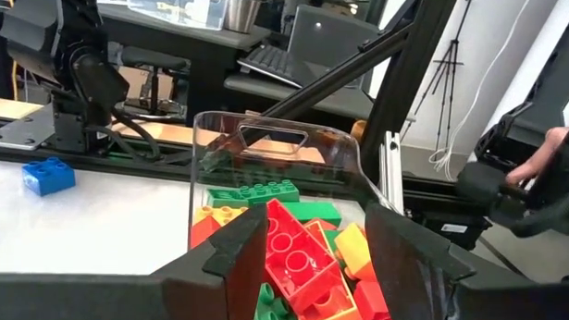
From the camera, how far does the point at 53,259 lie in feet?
0.758

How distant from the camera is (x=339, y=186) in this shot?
0.384 meters

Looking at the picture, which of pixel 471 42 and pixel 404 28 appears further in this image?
pixel 471 42

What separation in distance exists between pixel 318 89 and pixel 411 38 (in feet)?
0.375

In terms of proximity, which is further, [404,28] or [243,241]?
[404,28]

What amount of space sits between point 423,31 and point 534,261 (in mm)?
2376

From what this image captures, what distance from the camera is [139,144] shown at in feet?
1.243

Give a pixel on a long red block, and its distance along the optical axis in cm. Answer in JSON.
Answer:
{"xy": [294, 257], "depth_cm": 17.0}

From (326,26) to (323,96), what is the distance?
124.5 centimetres

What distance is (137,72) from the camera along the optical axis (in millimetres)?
2454

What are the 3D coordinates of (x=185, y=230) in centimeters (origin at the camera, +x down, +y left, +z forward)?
(7.0, 9.8, 29.3)

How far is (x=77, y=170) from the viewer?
33.5 cm

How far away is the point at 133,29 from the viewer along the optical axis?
590mm

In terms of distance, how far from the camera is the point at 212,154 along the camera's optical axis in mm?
339

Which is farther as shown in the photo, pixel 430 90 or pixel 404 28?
pixel 430 90

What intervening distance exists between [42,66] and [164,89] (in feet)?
7.625

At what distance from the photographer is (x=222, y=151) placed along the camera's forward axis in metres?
0.339

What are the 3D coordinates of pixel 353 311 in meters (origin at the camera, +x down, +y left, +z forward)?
(0.079, -0.036, 0.154)
